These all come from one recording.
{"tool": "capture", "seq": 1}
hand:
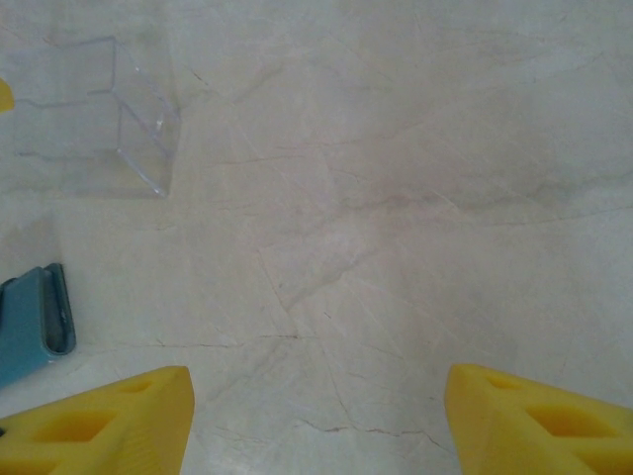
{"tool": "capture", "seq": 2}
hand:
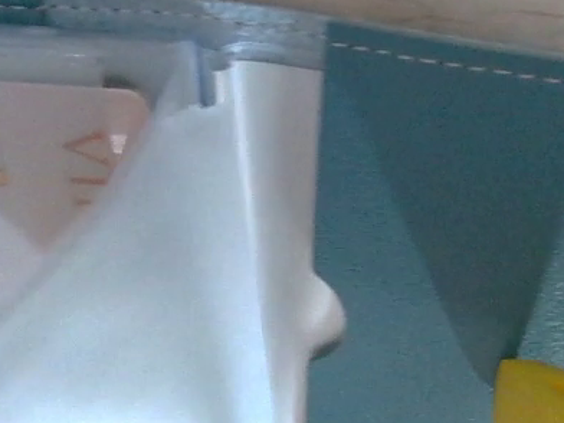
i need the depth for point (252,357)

11.6 centimeters

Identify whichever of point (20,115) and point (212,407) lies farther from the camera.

point (212,407)

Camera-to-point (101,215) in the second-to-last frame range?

29.7 centimeters

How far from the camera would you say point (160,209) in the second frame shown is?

9.4 centimeters

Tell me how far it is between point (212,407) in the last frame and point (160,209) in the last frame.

4.7 centimeters

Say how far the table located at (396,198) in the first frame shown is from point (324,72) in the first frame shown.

9.7 centimeters

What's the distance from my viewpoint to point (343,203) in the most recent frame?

9.2 centimeters

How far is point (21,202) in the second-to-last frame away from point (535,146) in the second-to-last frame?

39.1 centimeters

